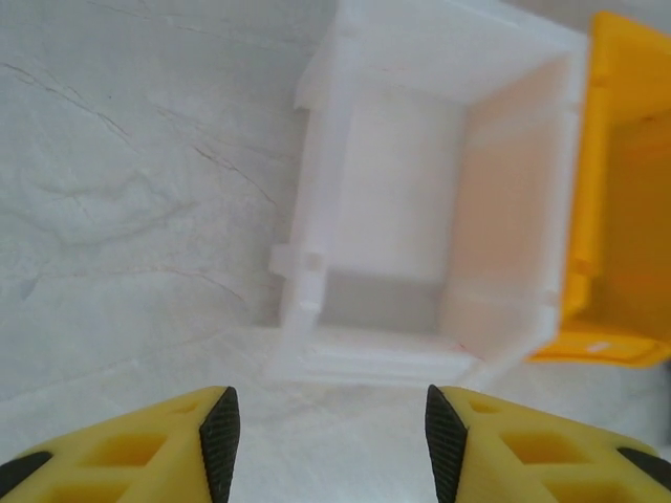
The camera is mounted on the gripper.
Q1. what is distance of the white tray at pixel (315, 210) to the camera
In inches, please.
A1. 6.0

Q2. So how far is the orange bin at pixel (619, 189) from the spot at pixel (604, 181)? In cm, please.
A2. 1.1

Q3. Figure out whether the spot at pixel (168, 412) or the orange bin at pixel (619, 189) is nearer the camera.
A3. spot at pixel (168, 412)

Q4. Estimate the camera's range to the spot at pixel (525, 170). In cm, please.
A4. 19.8

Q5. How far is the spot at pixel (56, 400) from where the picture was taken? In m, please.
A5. 0.193

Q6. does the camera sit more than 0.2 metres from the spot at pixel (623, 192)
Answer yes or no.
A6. Yes

